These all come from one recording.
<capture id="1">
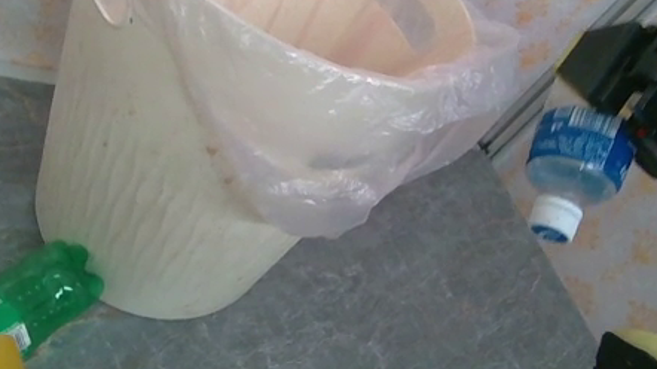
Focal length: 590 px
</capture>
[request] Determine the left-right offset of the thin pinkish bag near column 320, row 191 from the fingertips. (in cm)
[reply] right: 0.8 centimeters
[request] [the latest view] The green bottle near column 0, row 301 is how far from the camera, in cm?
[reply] 37.0 centimeters
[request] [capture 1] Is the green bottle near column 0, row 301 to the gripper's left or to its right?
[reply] left
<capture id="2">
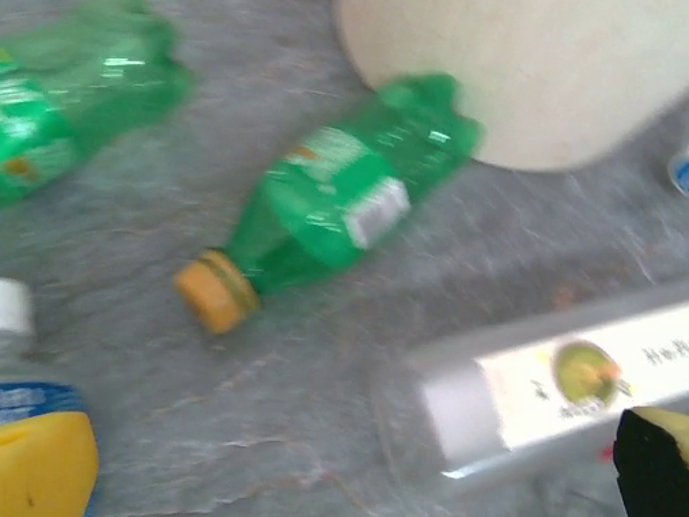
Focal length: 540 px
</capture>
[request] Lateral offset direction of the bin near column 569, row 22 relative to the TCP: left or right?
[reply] right
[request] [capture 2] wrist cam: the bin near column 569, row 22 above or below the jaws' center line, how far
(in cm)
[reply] up: 5.7 centimeters
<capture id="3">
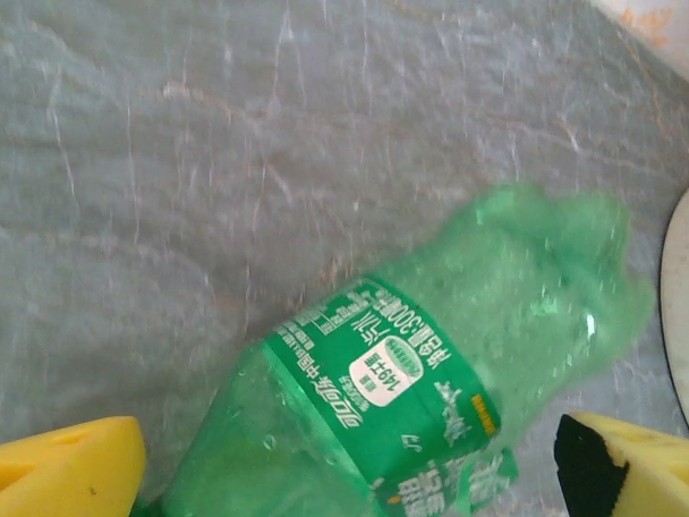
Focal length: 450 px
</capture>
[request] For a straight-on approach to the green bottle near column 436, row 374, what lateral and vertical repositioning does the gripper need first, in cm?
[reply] right: 1.9 centimeters, then up: 1.2 centimeters
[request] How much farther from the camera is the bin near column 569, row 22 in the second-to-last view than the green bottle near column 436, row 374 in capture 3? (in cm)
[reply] 12.1 centimeters
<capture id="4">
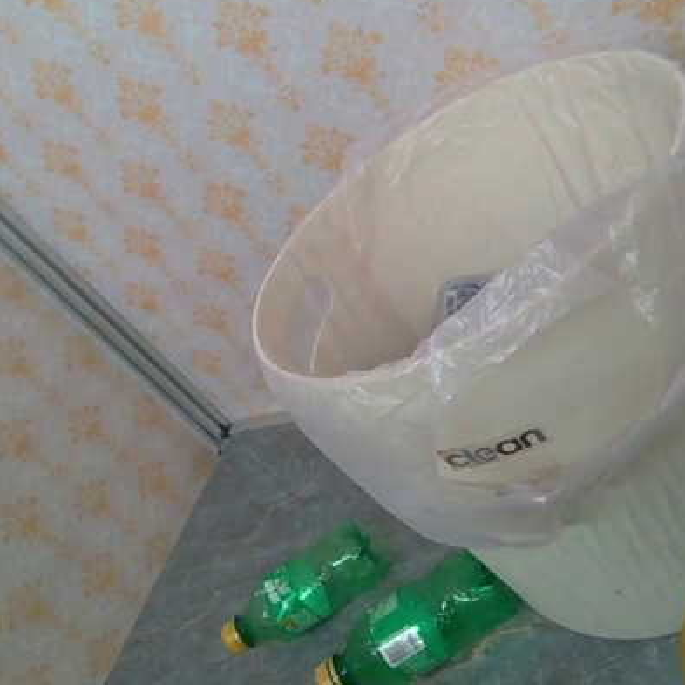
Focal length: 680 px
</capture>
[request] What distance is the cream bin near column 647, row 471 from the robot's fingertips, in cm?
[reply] 28.6 centimeters
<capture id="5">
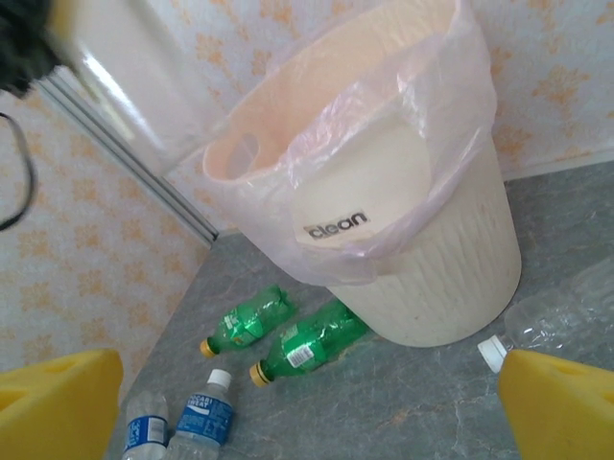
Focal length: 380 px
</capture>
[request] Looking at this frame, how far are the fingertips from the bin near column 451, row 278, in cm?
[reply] 28.4 centimeters
